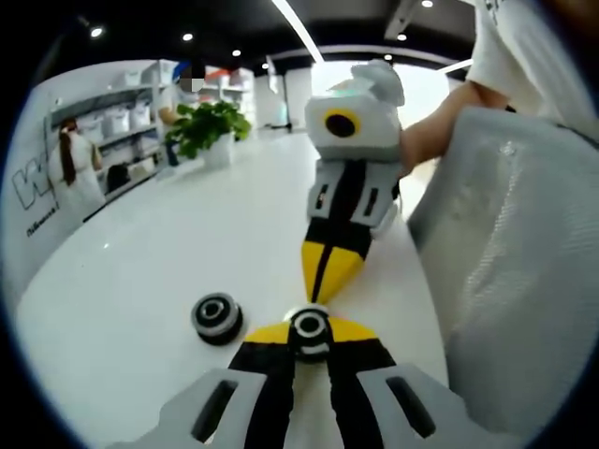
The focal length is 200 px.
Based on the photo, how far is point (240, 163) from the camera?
72.1cm

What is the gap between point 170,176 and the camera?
0.788m

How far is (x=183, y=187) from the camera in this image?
0.547 meters

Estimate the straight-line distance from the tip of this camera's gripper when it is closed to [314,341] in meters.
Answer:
0.013

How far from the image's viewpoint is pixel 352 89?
0.116 m

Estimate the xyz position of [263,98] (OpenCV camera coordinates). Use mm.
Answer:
(-1123, -3426, 4311)

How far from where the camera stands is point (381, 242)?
8.82 inches

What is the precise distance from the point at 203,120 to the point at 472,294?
0.847 meters

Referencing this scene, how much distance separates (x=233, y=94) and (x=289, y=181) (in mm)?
4219

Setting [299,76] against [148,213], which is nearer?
[148,213]

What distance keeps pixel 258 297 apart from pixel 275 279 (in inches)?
1.05

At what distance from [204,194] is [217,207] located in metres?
0.126

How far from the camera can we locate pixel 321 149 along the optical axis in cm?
16.4

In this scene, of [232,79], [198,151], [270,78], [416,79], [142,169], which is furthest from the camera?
[416,79]

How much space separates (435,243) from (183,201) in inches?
20.50

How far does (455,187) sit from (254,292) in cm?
26.5

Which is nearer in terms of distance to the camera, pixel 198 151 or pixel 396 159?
pixel 396 159

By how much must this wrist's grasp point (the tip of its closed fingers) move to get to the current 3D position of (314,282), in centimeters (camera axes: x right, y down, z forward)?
(0.3, -1.9, 3.0)

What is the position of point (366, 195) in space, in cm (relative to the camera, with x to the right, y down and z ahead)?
(4.7, -2.7, 15.1)

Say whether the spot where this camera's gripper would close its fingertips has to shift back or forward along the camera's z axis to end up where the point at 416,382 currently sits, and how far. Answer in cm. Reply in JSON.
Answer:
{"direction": "back", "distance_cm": 7.1}

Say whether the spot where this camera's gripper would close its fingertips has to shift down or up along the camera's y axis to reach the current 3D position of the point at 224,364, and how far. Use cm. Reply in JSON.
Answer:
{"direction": "down", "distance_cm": 4.0}

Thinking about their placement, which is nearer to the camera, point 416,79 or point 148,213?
point 148,213

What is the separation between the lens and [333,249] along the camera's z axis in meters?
0.145

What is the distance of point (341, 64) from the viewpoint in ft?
12.329

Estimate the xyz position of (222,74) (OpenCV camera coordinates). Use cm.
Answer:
(-169.8, -313.7, 283.9)

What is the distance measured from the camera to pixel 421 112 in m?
3.819

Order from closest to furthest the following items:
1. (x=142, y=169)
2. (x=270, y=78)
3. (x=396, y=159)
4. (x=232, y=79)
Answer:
1. (x=396, y=159)
2. (x=270, y=78)
3. (x=142, y=169)
4. (x=232, y=79)
